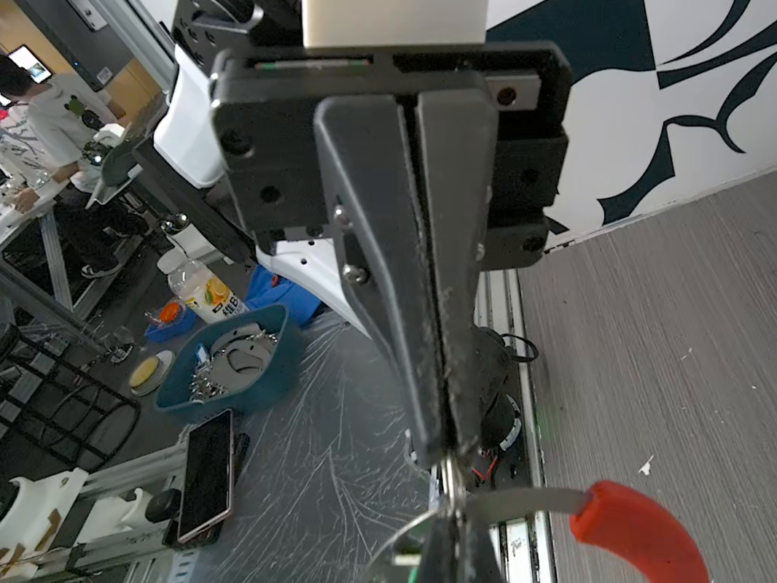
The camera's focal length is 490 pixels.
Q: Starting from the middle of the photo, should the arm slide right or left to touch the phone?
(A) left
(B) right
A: (A) left
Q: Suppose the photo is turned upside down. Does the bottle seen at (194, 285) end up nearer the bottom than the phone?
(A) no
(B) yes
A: (B) yes
